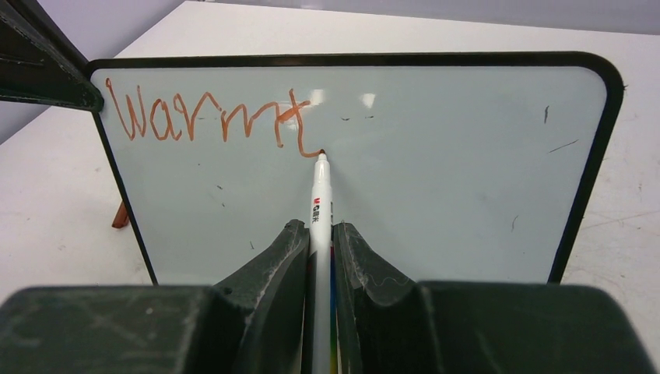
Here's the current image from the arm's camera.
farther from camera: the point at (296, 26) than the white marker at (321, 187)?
Yes
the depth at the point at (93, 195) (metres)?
It's about 0.441 metres away.
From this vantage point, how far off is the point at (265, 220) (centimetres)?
23.8 centimetres or so.
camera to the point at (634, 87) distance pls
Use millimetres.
Around 403 millimetres.
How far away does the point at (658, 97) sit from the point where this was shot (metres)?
Depth: 0.389 metres.
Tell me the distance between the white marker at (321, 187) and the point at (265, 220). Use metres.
It's about 0.089 metres.
